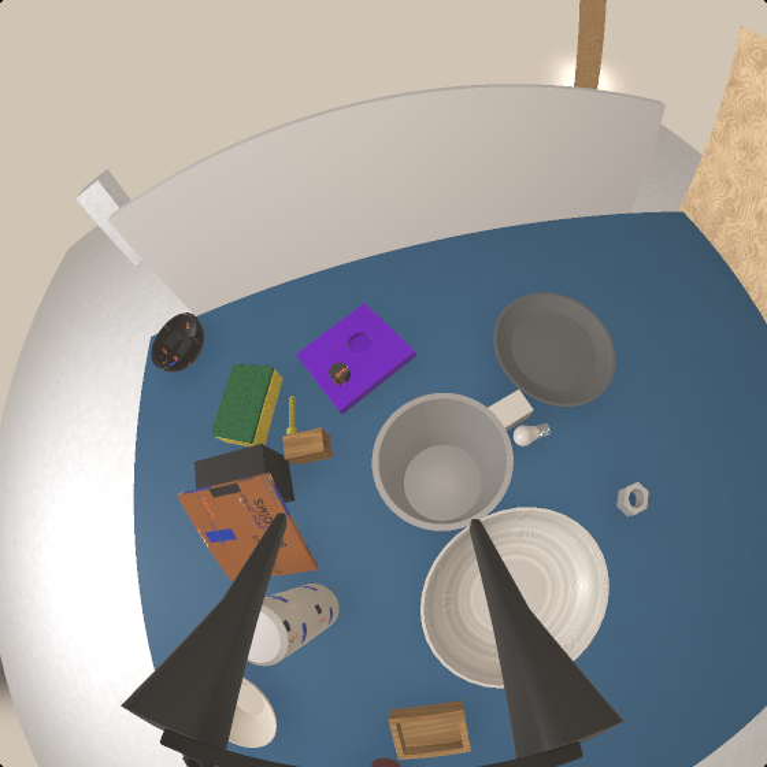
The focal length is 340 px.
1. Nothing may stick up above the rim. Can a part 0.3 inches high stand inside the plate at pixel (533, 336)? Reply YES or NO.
YES
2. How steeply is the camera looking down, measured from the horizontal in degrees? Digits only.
63
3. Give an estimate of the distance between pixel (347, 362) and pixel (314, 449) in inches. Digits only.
4.6
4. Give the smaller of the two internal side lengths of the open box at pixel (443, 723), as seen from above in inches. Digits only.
1.9
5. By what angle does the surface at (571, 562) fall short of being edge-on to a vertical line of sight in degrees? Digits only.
52
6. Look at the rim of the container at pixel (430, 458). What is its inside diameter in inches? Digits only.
3.6
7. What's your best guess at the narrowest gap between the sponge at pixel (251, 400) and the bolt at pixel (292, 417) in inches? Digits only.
0.8
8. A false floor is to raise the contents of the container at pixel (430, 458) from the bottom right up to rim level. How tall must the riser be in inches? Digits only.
4.7
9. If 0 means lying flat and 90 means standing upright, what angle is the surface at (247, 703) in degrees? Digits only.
1
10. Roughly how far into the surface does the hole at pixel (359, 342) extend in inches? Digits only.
0.3
